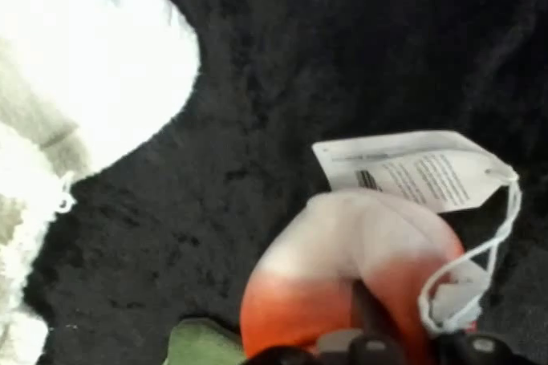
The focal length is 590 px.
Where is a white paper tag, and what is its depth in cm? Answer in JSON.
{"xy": [432, 168], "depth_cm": 17.4}
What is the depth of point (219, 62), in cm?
17.1
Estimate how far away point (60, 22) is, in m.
0.14
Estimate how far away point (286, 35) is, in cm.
16.6
